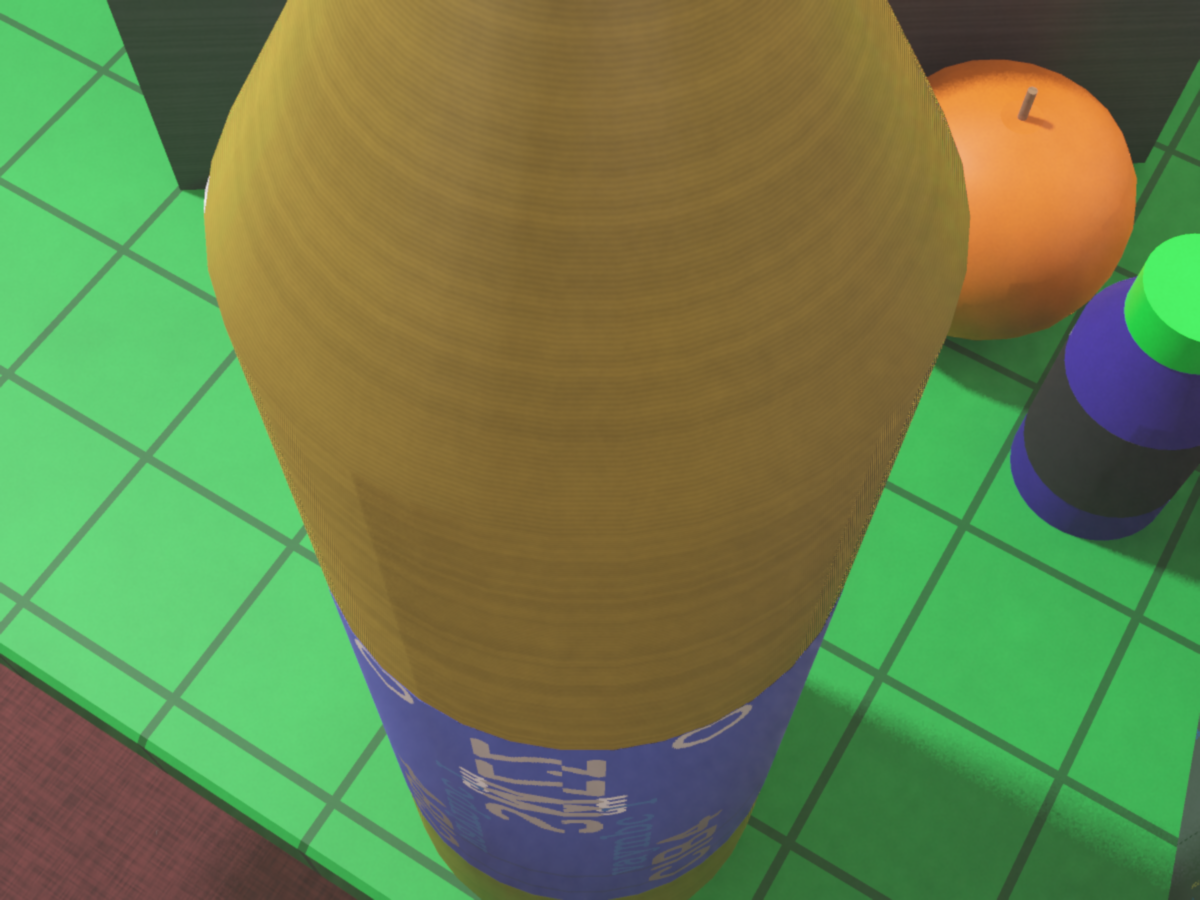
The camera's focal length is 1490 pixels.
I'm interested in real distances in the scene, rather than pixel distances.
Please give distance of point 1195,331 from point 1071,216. Looks like 6.0 cm.
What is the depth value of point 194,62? Roughly 41.0 cm from the viewpoint.
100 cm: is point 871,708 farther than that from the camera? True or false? false
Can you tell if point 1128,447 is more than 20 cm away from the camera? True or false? true
